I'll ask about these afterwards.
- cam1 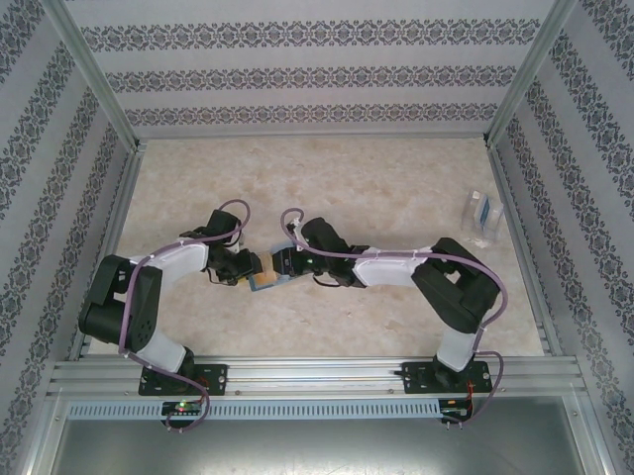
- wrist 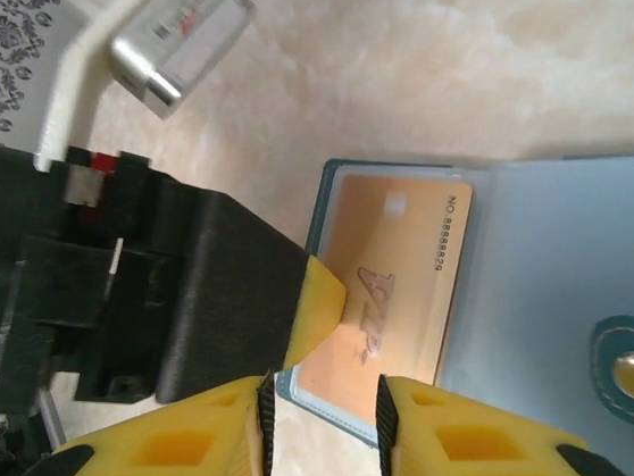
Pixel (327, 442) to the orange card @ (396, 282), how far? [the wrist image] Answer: About 7.2 centimeters
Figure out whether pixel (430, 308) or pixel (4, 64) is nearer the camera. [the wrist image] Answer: Pixel (430, 308)
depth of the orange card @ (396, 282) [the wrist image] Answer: About 15.6 centimeters
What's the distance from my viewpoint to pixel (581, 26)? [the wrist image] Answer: About 14.2 centimeters
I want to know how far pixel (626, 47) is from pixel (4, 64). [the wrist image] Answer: About 53.7 centimeters
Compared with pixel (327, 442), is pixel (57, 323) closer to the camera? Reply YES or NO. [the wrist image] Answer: YES
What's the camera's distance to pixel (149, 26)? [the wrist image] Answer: About 12.3 centimeters
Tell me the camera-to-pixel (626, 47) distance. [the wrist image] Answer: About 13.2 centimeters
